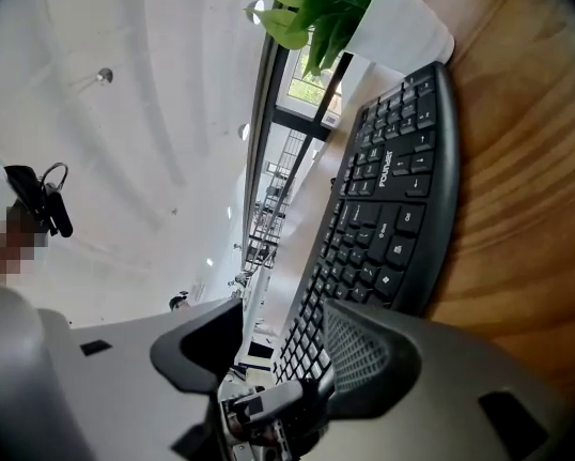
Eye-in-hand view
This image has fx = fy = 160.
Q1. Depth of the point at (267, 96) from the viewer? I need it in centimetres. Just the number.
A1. 45.2

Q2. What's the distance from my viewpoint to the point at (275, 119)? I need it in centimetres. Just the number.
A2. 53.5

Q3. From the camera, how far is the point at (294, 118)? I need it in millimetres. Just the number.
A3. 524

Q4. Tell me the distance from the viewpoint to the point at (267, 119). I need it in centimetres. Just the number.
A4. 53.4

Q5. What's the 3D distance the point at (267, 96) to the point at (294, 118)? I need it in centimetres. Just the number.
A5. 12.5

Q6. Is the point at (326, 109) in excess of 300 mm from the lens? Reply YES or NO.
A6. YES

